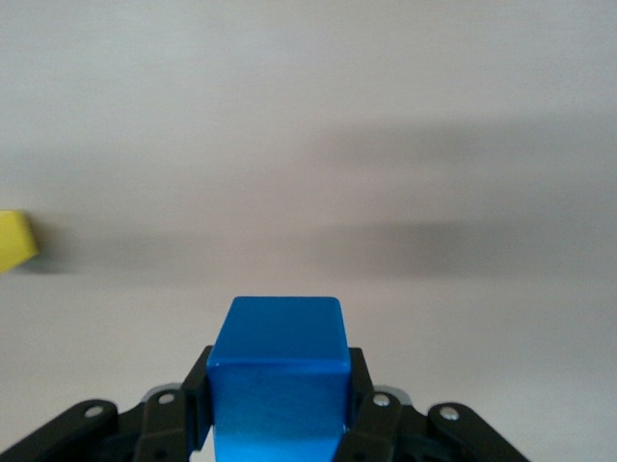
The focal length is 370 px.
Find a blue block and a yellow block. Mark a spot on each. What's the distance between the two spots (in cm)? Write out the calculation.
Blue block: pixel (280, 363), depth ≈ 13.1 cm
Yellow block: pixel (17, 247), depth ≈ 36.4 cm
Difference across the image ≈ 28.0 cm
Depth difference = 36.4 − 13.1 = 23.3 cm
Straight-line distance = √(difference across the image² + depth difference²) = √(28.0² + 23.3²) = 36.4 cm
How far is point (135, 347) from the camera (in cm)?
42.8
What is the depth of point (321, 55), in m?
0.305
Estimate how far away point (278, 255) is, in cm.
37.7
